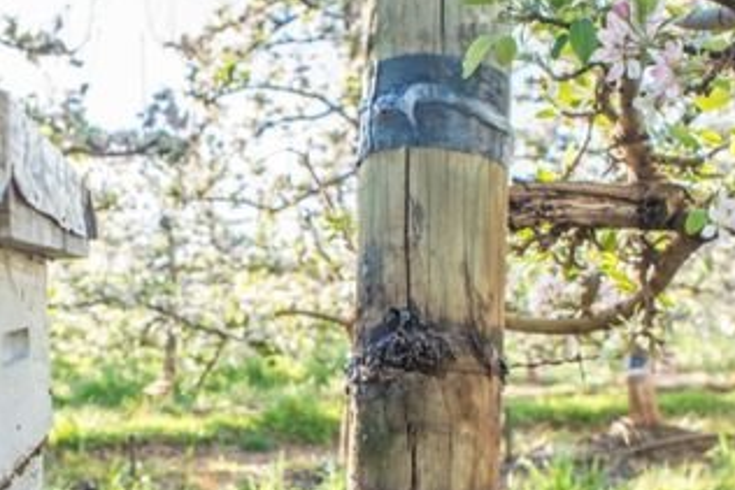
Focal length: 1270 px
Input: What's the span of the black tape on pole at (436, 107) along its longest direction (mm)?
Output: 75 mm
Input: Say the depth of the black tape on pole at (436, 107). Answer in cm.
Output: 67.6 cm
